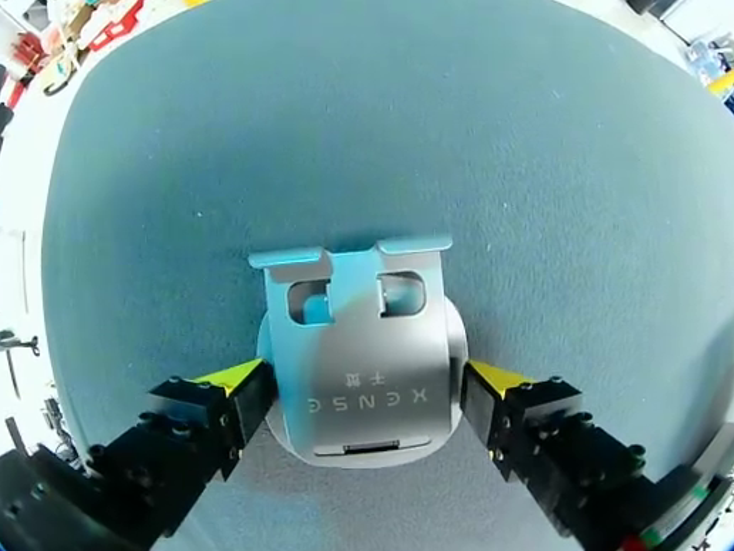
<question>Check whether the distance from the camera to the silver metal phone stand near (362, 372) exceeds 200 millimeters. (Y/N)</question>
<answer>N</answer>
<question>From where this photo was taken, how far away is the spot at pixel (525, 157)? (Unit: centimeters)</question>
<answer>roughly 11.7 centimeters</answer>
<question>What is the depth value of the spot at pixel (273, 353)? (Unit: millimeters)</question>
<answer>roughly 94 millimeters</answer>
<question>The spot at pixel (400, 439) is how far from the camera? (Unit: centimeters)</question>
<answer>roughly 9.5 centimeters</answer>
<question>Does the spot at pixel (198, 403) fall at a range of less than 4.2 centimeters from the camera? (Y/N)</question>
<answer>N</answer>
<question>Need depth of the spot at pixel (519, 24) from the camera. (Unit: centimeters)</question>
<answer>roughly 11.9 centimeters</answer>
